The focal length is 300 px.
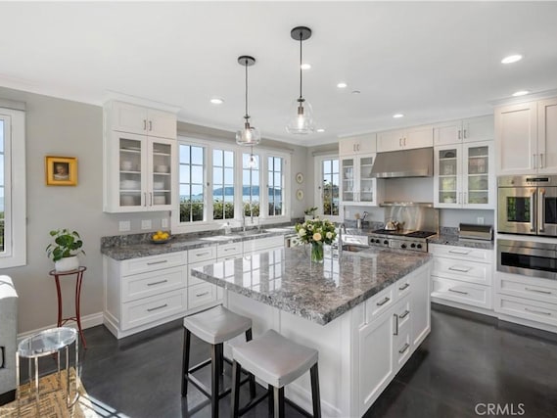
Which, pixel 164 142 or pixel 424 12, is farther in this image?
pixel 164 142

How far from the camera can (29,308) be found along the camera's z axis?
2999 millimetres

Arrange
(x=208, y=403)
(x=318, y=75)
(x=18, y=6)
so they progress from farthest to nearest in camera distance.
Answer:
1. (x=318, y=75)
2. (x=208, y=403)
3. (x=18, y=6)

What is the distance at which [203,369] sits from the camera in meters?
2.60

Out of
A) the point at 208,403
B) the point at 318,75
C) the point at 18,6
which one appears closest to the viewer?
the point at 18,6

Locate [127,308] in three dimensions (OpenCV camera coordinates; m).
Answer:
(-1.58, 1.05, 3.15)

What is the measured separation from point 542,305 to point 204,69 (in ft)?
13.8

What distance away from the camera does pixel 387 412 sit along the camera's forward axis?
207cm

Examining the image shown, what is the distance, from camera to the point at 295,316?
6.83 ft

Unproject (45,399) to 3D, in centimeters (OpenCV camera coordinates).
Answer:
(-169, 139, 218)

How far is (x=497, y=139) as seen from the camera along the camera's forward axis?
11.7 feet

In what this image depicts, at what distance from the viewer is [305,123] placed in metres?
2.21

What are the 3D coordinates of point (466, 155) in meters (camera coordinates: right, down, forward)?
(2.51, -0.72, 4.08)

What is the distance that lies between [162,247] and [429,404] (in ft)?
9.63

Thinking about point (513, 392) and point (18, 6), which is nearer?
point (18, 6)

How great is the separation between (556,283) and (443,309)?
118 cm

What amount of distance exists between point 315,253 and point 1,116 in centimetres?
318

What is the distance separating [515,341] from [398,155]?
8.79 feet

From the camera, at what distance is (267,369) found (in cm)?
158

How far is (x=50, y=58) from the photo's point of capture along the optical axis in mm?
2402

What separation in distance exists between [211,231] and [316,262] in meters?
2.43

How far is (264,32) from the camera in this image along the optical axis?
79.9 inches

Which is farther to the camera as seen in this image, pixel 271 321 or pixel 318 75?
pixel 318 75
